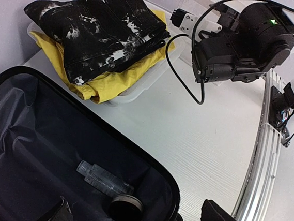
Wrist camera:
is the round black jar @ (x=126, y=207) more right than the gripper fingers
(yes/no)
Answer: no
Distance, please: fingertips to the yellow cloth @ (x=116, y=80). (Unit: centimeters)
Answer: about 25.7 cm
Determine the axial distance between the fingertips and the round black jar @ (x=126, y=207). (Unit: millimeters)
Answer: about 129 mm
